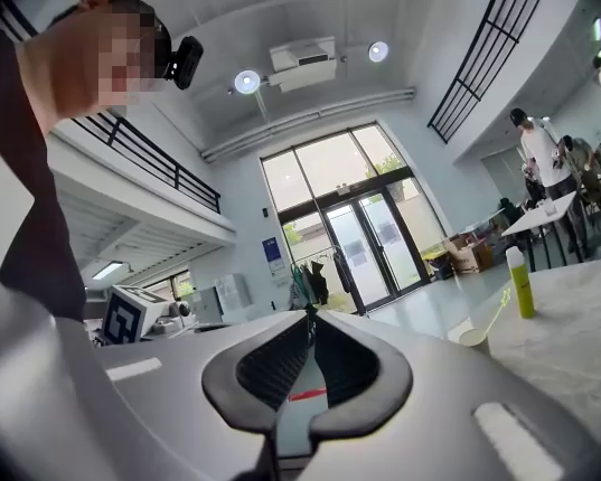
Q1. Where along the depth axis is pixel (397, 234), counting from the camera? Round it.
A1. around 3.4 m

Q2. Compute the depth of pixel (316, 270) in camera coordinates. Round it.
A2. around 3.1 m

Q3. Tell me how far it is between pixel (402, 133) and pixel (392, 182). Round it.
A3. around 1.5 m

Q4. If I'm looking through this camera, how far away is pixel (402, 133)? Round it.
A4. around 3.5 m

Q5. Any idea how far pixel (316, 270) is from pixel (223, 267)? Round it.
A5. around 2.0 m

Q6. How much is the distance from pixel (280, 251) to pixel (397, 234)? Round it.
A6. around 2.6 m

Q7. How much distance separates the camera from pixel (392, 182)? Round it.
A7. around 3.6 m

